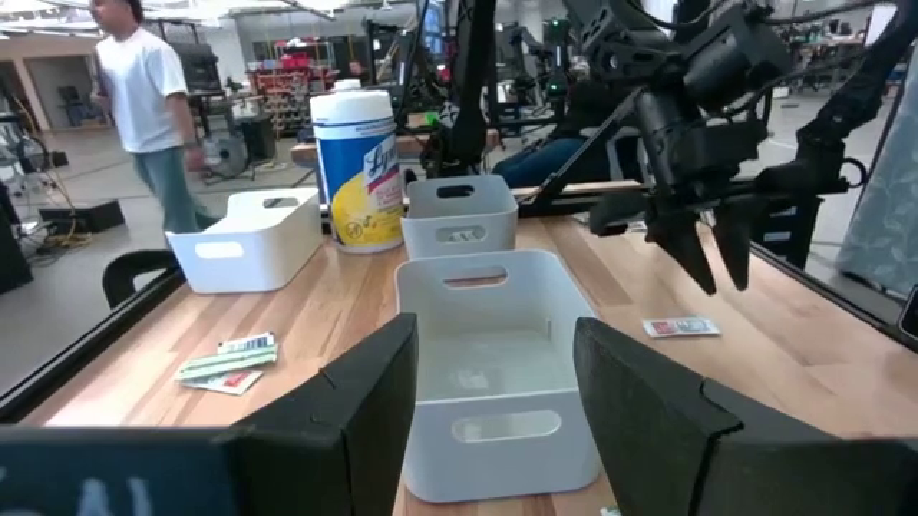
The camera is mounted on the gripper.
the small white packet at (680, 327) depth value - 440 millimeters
sideways move to the small white packet at (680, 327) - right: 196 millimeters
